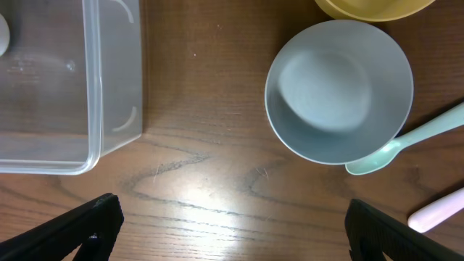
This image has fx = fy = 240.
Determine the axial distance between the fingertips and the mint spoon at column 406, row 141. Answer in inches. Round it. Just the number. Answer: 5
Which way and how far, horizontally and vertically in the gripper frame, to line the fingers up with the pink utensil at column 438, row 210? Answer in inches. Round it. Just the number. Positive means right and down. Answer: [8, 4]
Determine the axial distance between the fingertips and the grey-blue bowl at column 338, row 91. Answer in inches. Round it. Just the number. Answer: 6
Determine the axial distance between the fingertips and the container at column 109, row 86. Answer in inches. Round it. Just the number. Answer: 6
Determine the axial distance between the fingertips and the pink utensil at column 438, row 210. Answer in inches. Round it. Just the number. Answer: 4
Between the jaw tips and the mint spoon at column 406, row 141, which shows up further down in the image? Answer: the jaw tips
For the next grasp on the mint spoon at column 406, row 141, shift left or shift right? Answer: right
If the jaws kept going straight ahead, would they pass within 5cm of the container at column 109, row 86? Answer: no
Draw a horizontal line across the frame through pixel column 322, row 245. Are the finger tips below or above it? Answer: above
